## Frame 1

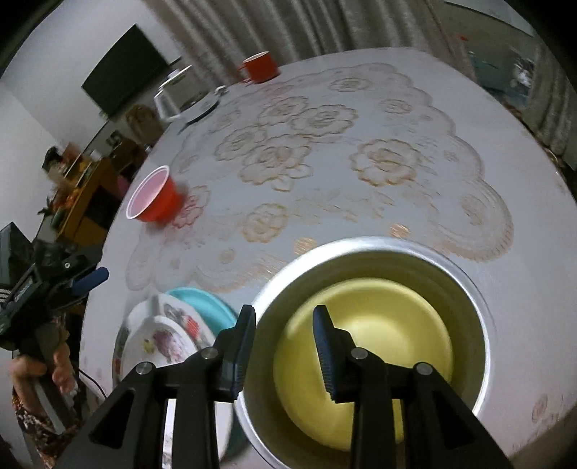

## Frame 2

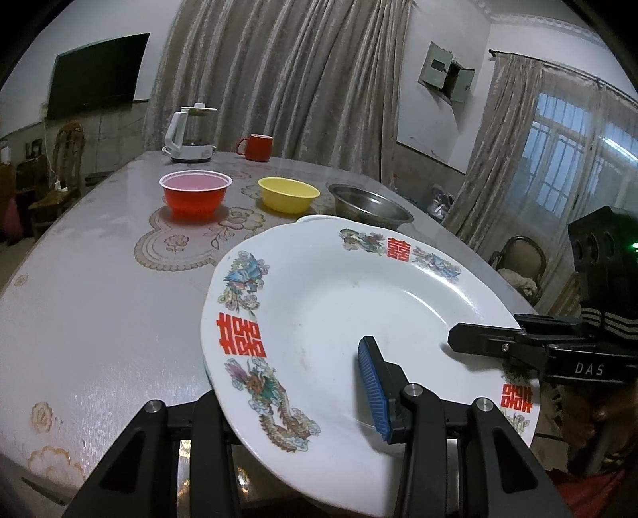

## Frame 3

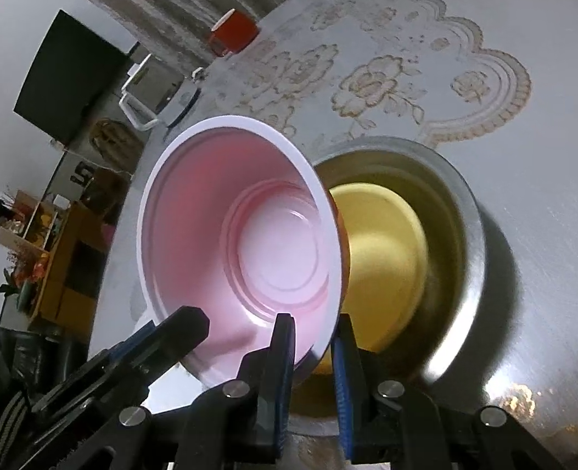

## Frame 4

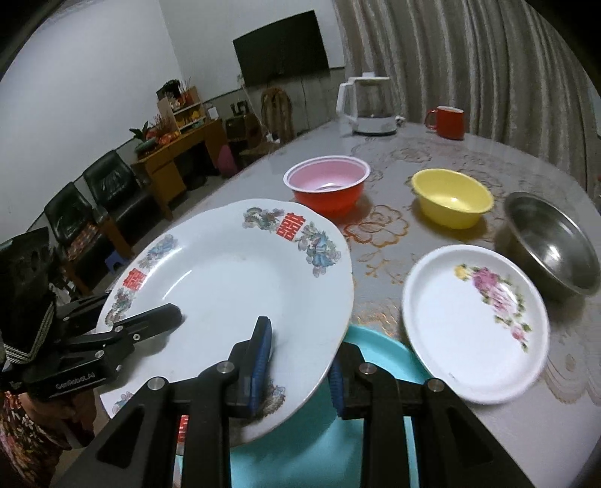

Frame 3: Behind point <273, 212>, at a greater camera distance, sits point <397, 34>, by 16.5 cm.
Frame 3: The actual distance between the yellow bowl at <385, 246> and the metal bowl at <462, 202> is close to 7.4 cm.
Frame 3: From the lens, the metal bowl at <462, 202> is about 14.2 cm away.
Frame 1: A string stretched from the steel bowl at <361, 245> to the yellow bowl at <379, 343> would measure 7.7 cm.
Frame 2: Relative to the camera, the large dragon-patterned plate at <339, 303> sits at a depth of 15.7 cm.
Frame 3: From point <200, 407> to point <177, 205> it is 11.3 cm.
